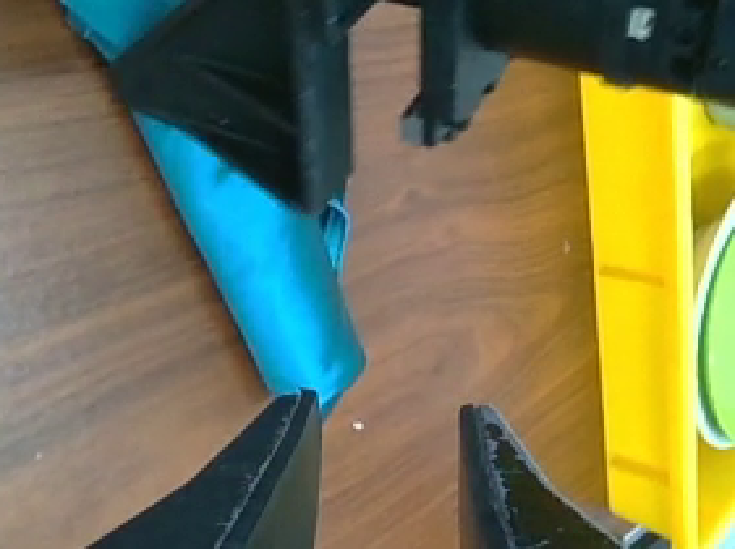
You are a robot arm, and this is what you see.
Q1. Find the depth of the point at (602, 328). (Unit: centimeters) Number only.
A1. 56.0

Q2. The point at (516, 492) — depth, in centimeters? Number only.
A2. 10.3

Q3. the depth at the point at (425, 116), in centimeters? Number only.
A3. 25.9

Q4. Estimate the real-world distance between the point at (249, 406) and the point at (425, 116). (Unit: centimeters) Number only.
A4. 16.5

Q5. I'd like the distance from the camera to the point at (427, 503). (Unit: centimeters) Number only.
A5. 47.9

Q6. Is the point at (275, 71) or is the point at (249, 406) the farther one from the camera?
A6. point at (249, 406)

